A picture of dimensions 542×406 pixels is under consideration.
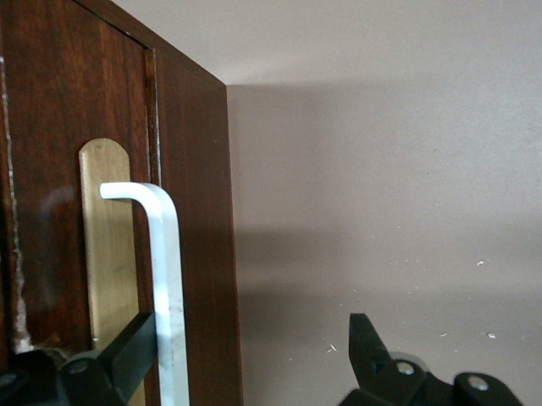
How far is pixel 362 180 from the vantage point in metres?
0.27

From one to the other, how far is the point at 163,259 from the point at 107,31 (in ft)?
0.37

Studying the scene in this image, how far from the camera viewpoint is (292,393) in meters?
0.29

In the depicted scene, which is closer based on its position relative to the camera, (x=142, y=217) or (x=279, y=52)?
(x=142, y=217)

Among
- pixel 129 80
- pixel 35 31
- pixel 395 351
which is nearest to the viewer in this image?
pixel 35 31

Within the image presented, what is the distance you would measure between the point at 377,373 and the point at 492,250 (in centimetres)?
18.5

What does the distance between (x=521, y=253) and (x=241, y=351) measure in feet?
0.80

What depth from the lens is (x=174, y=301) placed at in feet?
0.48

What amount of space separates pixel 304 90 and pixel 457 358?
0.809ft

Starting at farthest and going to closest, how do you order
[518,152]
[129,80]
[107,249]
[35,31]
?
[518,152] → [129,80] → [107,249] → [35,31]

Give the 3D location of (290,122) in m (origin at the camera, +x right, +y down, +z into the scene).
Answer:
(0.015, -0.072, 0.281)

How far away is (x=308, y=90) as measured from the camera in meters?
0.28

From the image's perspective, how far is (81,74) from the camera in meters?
0.14

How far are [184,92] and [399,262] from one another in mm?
206

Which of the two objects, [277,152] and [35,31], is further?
[277,152]

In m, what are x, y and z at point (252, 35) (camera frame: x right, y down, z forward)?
(-0.018, -0.150, 0.286)

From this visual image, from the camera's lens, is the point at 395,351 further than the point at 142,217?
Yes

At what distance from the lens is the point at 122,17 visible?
16.8 cm

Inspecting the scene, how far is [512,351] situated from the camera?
9.48 inches

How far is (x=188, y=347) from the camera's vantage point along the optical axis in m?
0.21

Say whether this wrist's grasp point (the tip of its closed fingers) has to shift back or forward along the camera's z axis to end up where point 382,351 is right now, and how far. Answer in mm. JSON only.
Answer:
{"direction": "back", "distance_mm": 47}

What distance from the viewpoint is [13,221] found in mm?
113

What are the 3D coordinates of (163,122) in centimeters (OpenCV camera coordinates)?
(-6.7, -5.1, 19.7)

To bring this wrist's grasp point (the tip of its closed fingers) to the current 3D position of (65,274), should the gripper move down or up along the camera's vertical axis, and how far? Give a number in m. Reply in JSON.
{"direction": "up", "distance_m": 0.035}

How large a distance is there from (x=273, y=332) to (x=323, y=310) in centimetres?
5.2

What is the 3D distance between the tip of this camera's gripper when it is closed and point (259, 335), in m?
0.15

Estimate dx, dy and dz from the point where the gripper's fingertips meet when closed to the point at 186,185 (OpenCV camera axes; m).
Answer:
(-0.048, -0.076, 0.058)
